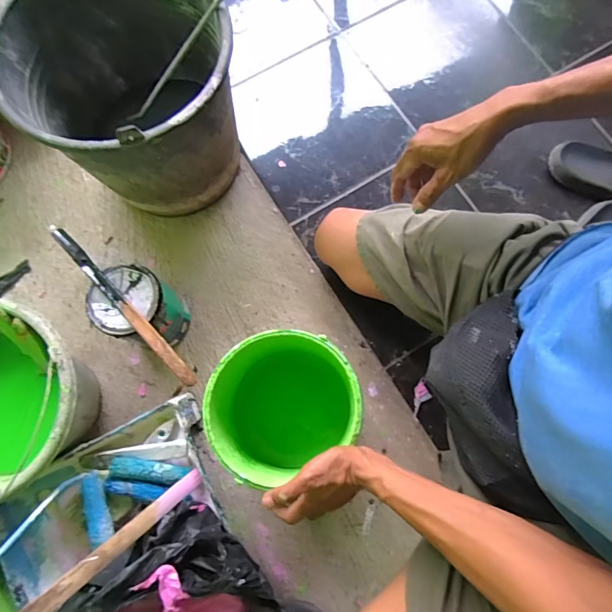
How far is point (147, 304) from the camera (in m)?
0.585
